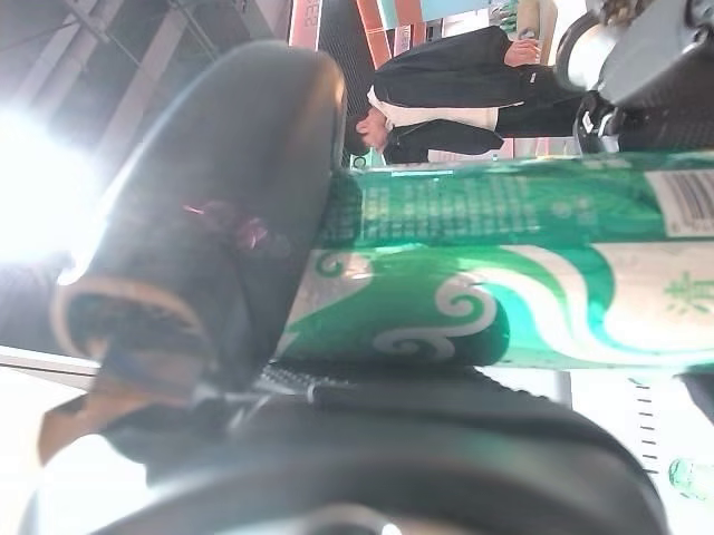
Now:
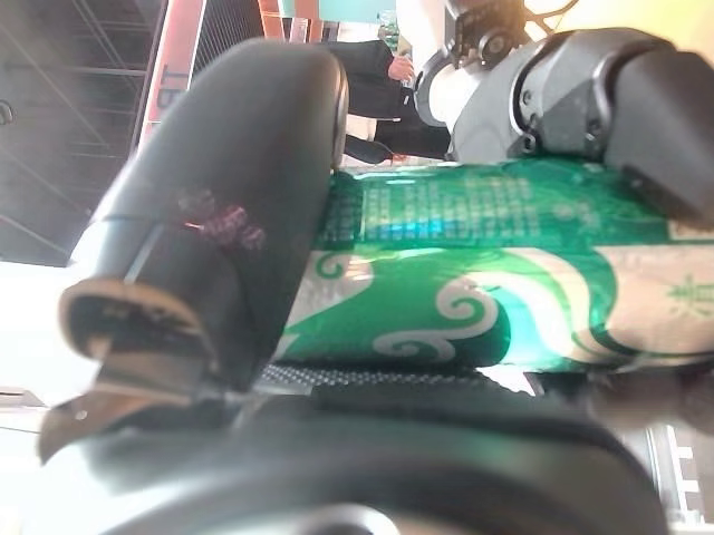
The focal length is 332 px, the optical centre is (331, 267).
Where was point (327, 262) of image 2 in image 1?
moved
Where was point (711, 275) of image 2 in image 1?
moved
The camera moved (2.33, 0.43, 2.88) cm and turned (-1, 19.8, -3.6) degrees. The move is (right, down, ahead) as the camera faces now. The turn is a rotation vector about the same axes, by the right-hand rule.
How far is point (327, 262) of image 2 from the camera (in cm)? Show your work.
In image 1: it moved, so can't triangulate
Depth by eye ≈ 6.7 cm
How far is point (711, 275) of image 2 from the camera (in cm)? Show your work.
In image 1: it moved, so can't triangulate
Depth by eye ≈ 6.4 cm
